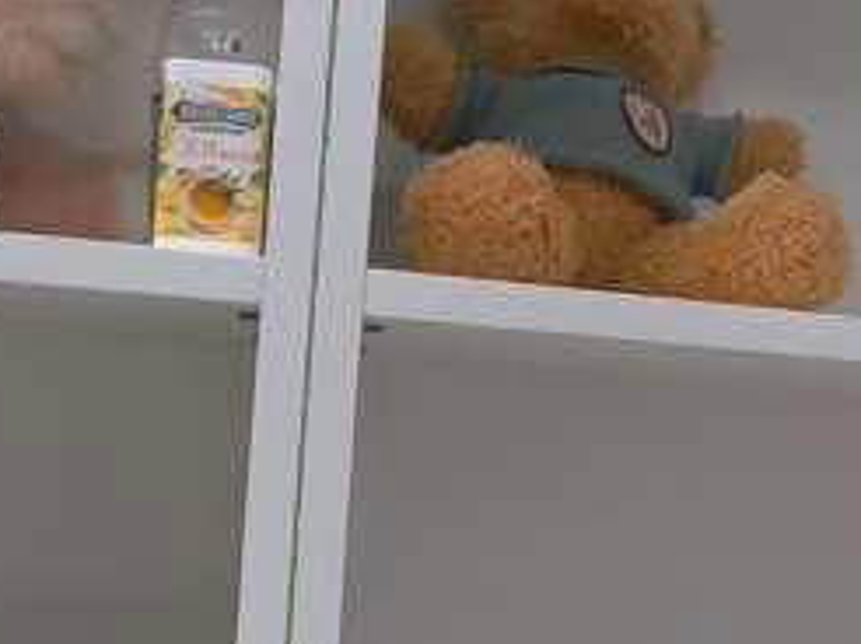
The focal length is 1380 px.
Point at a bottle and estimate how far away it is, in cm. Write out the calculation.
Pixel: (211, 103)
Endpoints: (160, 71), (272, 74)
Apparent size = √((272 - 160)² + (74 - 71)²) = 112 px
Physical size ≈ 4.3 cm
Depth = focal length × physical size / apparent size = 1380 × 4.3 / 112 = 53.0 cm
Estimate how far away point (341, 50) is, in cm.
52.0
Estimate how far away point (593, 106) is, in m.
0.663
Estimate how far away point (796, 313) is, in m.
0.561
